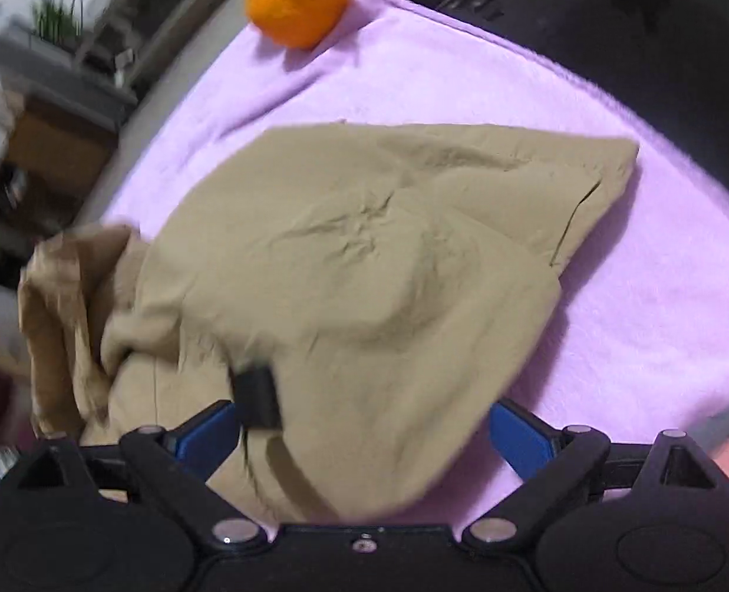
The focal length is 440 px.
Which would the camera see as farther away: point (217, 51) or point (150, 174)?
Answer: Point (217, 51)
Measure the straight-line distance from point (652, 53) to point (585, 386). No need to be exact.
Answer: 8 inches
i need the depth for point (626, 23)
No need to be exact.
Answer: 8 inches
Distance of point (585, 386) from the lens? No need to be exact.
Answer: 7 inches
How far away does point (242, 90) sit from the point where this was shot? No need to be exact.
Answer: 18 inches
Checking: how far is point (652, 53) from my camera right now? No need to be exact.
Answer: 8 inches
how far away is point (626, 23) from point (284, 115)
No need to be exact.
Answer: 12 inches
Give me the range from the camera to point (284, 115). No need to be exact.
Answer: 15 inches
